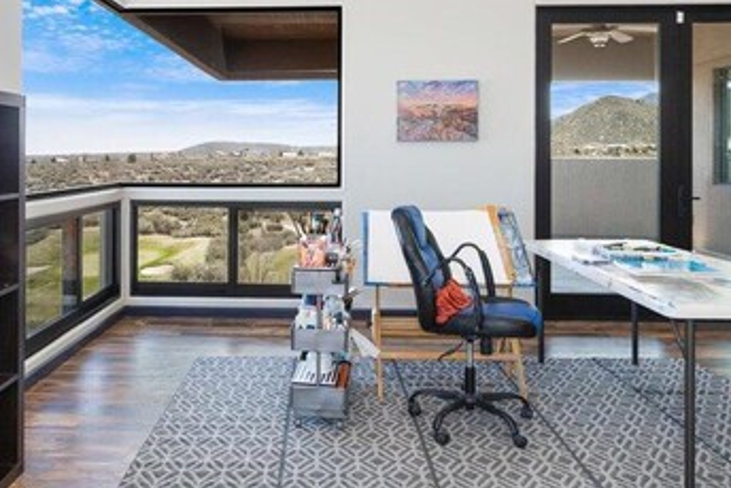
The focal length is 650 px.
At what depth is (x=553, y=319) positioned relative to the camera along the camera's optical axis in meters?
5.47

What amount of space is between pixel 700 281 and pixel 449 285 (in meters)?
1.06

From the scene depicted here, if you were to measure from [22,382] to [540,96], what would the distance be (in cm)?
411

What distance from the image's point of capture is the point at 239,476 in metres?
2.76

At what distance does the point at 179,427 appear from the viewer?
3.20 m

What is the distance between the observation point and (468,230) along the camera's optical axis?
13.5ft

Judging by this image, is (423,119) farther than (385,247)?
Yes

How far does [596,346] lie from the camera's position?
480 cm

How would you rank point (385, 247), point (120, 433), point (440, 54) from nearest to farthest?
point (120, 433) < point (385, 247) < point (440, 54)

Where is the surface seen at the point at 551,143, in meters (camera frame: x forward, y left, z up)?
(5.20, -1.44, 0.81)

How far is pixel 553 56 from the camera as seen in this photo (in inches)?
202

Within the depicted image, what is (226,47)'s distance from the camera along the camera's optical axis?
17.4ft

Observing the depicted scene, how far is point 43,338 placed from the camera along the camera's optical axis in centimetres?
393

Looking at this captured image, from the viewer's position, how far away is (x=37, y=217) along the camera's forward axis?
3.66m

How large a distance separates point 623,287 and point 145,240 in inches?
146

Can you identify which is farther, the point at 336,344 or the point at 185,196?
the point at 185,196

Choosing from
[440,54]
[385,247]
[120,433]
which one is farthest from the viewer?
[440,54]

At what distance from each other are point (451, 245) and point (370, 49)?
5.93 ft

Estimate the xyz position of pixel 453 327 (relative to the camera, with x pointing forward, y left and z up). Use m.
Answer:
(3.19, -0.41, -0.39)

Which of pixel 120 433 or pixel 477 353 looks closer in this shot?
pixel 120 433

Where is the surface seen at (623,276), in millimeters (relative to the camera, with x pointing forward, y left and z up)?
(3035, -1136, -133)

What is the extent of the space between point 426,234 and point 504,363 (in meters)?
1.46

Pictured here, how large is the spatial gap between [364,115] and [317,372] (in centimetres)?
232
